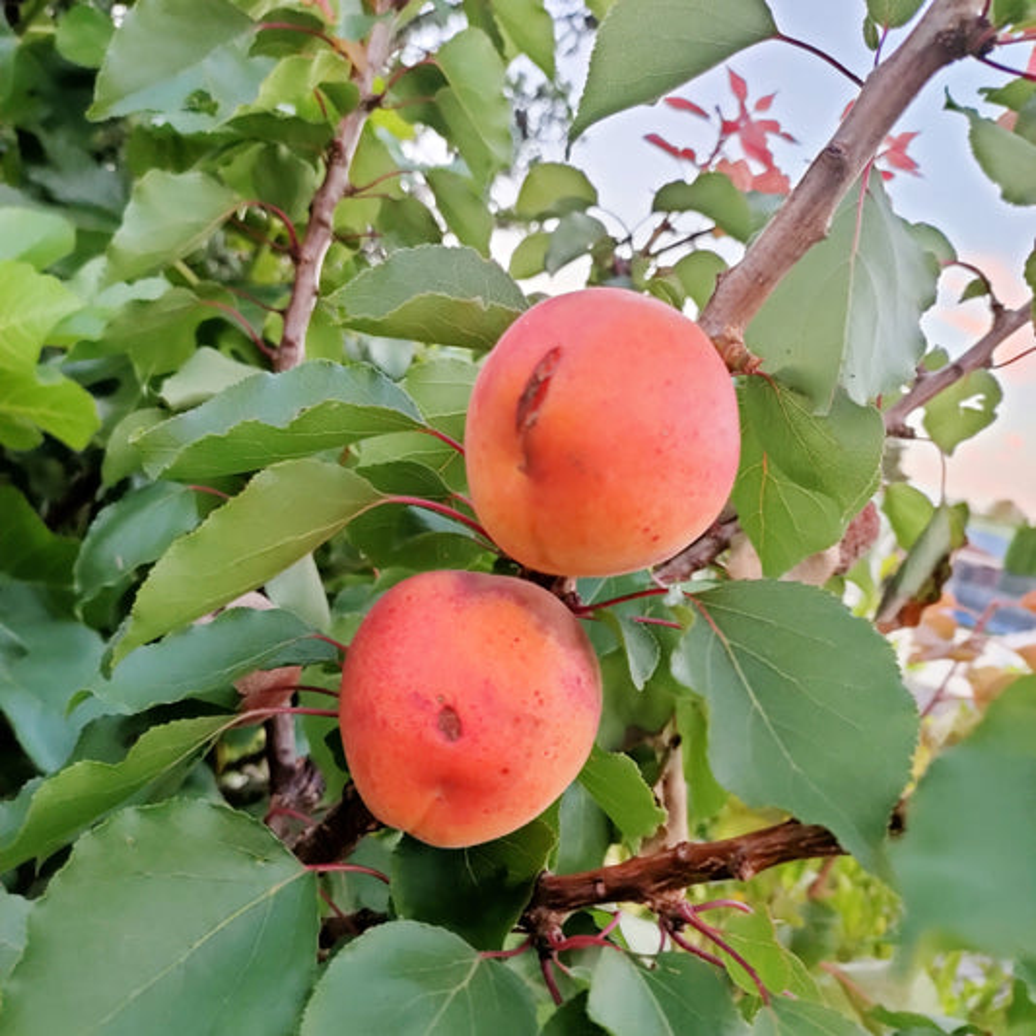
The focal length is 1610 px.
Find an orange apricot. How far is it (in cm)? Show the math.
Pixel: (601, 434)
Opposite edges: (545, 570), (656, 300)
Span in pixels = √((656 − 545)² + (570 − 300)²) = 292 px
Real span ≈ 5.0 cm
Depth = focal length × real span / span in pixels = 1610 × 5.0 / 292 = 27.6 cm
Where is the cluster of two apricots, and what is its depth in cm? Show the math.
Pixel: (558, 506)
Opposite edges: (407, 828), (663, 304)
Span in pixels = √((663 − 407)² + (828 − 304)²) = 583 px
Real span ≈ 10.3 cm
Depth = focal length × real span / span in pixels = 1610 × 10.3 / 583 = 28.4 cm
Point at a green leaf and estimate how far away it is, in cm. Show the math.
Pixel: (276, 420)
Opposite edges: (140, 453), (405, 393)
Span in pixels = √((405 − 140)² + (453 − 393)²) = 272 px
Real span ≈ 5.2 cm
Depth = focal length × real span / span in pixels = 1610 × 5.2 / 272 = 30.8 cm
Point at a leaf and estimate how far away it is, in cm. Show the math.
Pixel: (801, 708)
Opposite edges: (718, 587), (883, 863)
Span in pixels = √((883 − 718)² + (863 − 587)²) = 322 px
Real span ≈ 5.8 cm
Depth = focal length × real span / span in pixels = 1610 × 5.8 / 322 = 29.0 cm
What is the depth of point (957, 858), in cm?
19.0
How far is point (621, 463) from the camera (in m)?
0.273
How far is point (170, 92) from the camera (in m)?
0.446
